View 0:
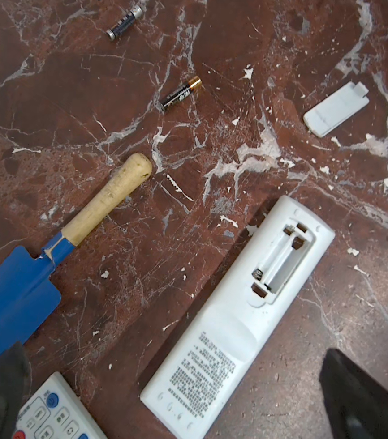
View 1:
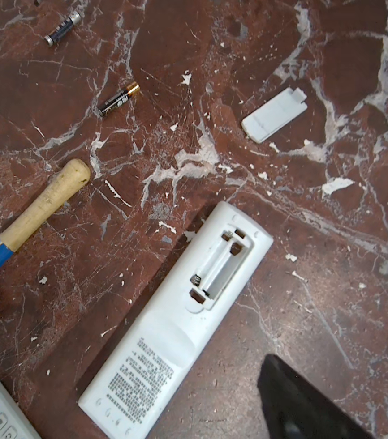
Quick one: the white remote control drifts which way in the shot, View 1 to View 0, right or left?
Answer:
Right
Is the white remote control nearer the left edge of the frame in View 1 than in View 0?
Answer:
Yes
